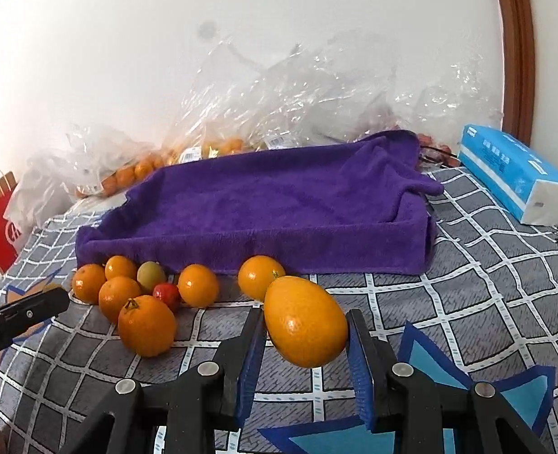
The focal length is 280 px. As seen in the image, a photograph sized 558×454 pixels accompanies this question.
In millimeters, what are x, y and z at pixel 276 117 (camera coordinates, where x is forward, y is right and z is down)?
(407, -6, -168)

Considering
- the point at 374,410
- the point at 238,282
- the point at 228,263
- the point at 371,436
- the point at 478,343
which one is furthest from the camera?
the point at 228,263

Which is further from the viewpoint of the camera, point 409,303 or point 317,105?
point 317,105

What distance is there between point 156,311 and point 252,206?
0.180m

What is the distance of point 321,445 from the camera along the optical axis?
3.94 inches

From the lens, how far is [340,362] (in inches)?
5.59

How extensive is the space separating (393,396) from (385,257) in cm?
14.0

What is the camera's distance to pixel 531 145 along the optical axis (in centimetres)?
38.2

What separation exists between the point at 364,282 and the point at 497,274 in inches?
4.19

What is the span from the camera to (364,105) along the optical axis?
0.347 metres

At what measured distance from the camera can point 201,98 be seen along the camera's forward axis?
445 mm

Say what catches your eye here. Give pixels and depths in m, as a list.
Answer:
- checked cloth [504, 300]: 0.135 m
- oval orange fruit [305, 321]: 0.095 m

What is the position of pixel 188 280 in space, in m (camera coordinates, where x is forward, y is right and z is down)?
(0.194, -0.067, 0.038)

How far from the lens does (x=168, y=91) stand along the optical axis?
49.7 centimetres

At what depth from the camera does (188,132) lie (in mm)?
477

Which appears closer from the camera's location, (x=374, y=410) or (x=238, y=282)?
(x=374, y=410)

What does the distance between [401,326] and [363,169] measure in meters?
0.211

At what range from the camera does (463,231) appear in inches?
8.66
